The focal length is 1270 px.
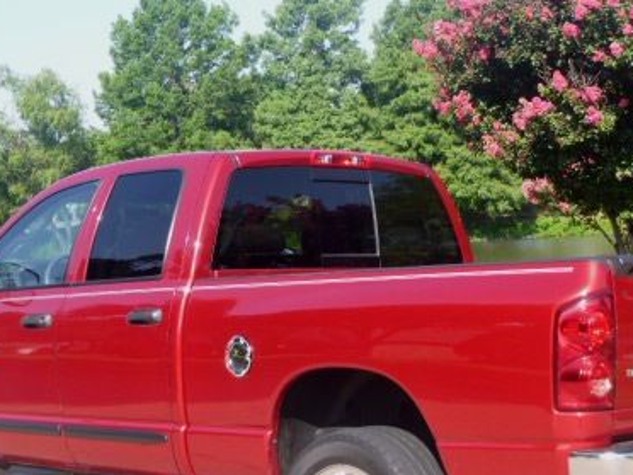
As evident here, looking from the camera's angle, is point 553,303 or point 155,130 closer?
point 553,303

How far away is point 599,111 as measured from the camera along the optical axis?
554 inches

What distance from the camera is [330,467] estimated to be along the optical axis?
16.4 ft

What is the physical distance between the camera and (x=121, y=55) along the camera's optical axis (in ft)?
226

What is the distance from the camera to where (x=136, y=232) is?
616 cm

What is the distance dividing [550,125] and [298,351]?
9.78m

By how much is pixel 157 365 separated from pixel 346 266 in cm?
109

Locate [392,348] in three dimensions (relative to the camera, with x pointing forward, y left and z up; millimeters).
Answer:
(4733, -282, -412)

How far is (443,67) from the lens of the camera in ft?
51.3

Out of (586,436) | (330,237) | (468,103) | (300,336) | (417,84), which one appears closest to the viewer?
(586,436)

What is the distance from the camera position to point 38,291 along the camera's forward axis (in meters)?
6.50

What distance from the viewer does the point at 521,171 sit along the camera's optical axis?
15.2 metres

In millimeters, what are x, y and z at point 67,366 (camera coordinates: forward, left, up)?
(6189, 1204, -625)

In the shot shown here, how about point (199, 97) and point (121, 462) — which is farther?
point (199, 97)

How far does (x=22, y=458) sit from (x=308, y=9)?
201ft

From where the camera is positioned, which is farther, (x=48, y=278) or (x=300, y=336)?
(x=48, y=278)

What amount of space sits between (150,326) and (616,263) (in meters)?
2.28

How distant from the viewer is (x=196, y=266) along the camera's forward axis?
574 centimetres

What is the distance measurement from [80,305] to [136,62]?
62.5m

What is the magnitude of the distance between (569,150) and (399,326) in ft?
34.4

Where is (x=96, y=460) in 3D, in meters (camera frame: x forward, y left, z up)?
(6.12, 1.05, -1.07)

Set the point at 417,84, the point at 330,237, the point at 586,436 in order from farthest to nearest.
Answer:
the point at 417,84 > the point at 330,237 > the point at 586,436

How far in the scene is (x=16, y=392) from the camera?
653 centimetres
